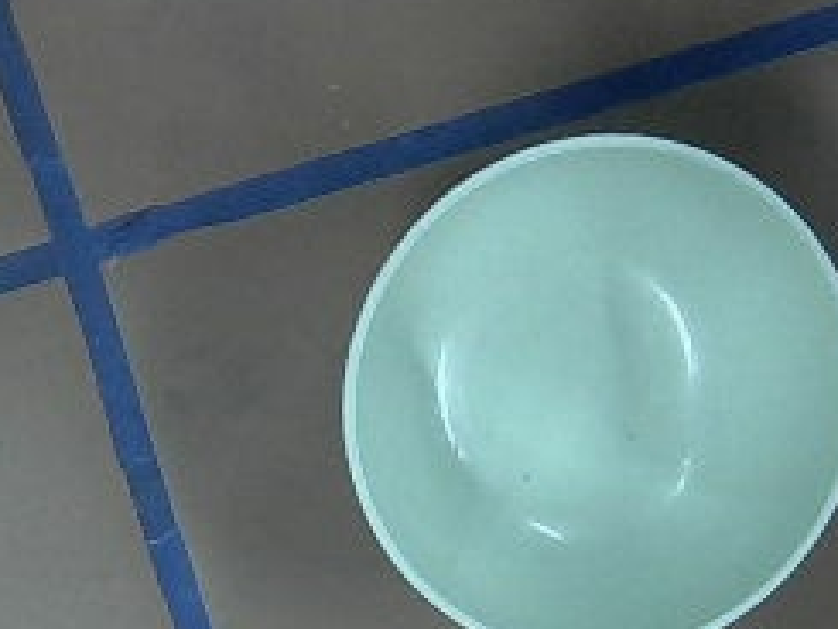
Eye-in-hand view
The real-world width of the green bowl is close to 0.135 m.
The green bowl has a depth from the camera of 0.451 m.
